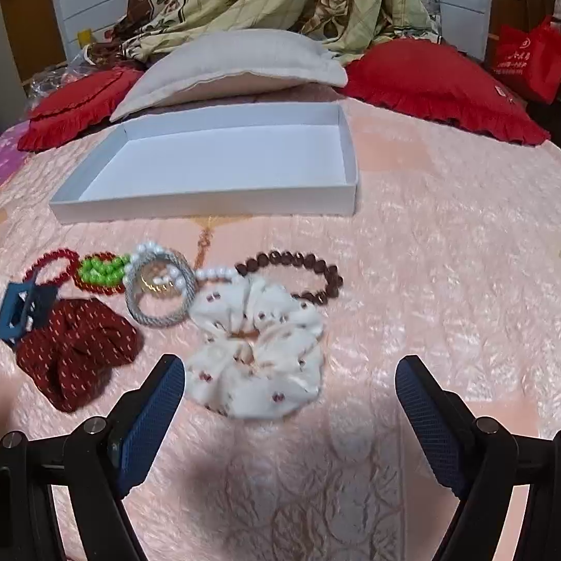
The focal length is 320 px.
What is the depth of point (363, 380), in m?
0.181
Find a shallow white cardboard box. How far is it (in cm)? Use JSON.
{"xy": [228, 159], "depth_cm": 35.2}
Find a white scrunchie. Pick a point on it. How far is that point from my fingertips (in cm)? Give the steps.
Where the fingertips would meet: at (286, 363), depth ≈ 12.9 cm
White scrunchie: at (239, 381), depth ≈ 14.9 cm
Forward = object depth − fingertip depth = 14.9 − 12.9 = 2.0 cm
Right of the fingertips ≈ -2.3 cm
Down from the fingertips ≈ 1.5 cm
Straight-line distance = √(forward² + right² + down²) = √(2.0² + (-2.3)² + 1.5²) = 3.4 cm
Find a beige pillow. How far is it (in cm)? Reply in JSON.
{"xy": [231, 63], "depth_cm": 42.9}
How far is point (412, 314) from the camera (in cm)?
20.7
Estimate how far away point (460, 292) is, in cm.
21.6
